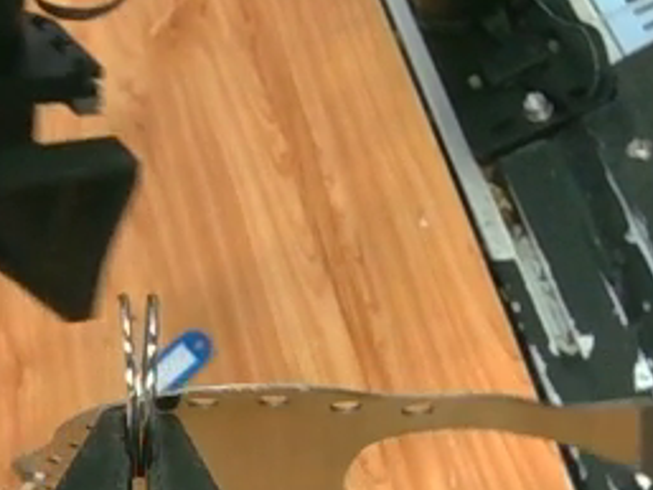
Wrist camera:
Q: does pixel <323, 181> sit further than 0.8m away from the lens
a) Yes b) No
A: b)
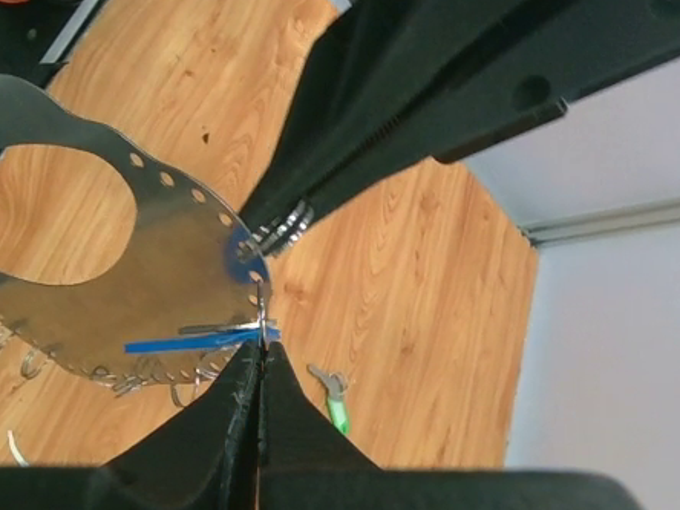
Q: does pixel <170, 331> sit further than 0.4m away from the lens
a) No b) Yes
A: a)
